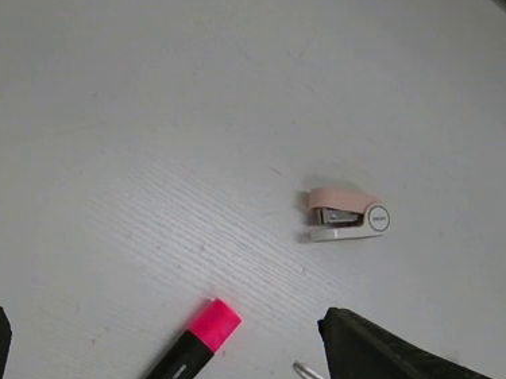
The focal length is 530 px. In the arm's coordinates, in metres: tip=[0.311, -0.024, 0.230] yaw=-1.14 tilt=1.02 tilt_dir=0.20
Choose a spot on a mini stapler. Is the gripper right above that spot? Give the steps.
Mini stapler: pixel (346, 213)
Going straight down, the gripper lands at: (65, 313)
Error right in the picture: about 0.213 m
Error up in the picture: about 0.075 m
Picture right, in the arm's axes = (cos(yaw), sin(yaw)) = (cos(-1.14), sin(-1.14)) = (0.418, -0.909)
Picture up, in the arm's axes = (-sin(yaw), cos(yaw)) = (0.909, 0.418)
Move = error right * picture right + error up * picture up = 0.213 * (0.418, -0.909) + 0.075 * (0.909, 0.418) = (0.157, -0.162) m
Target = tip + move = (0.311, -0.024) + (0.157, -0.162) = (0.468, -0.186) m
Length of the move = sqrt(0.157^2 + (-0.162)^2) = 0.226 m
Lined up (within 0.02 m)? 0.226 >= 0.02, so no
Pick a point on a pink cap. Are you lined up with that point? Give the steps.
Pink cap: pixel (213, 327)
Going straight down, the gripper lands at: (65, 313)
Error right in the picture: about 0.102 m
Error up in the picture: about -0.011 m
Picture right, in the arm's axes = (cos(yaw), sin(yaw)) = (cos(-1.14), sin(-1.14)) = (0.418, -0.909)
Picture up, in the arm's axes = (-sin(yaw), cos(yaw)) = (0.909, 0.418)
Move = error right * picture right + error up * picture up = 0.102 * (0.418, -0.909) + (-0.011) * (0.909, 0.418) = (0.033, -0.097) m
Target = tip + move = (0.311, -0.024) + (0.033, -0.097) = (0.344, -0.121) m
Length of the move = sqrt(0.033^2 + (-0.097)^2) = 0.102 m
Lined up (within 0.02 m)? 0.102 >= 0.02, so no
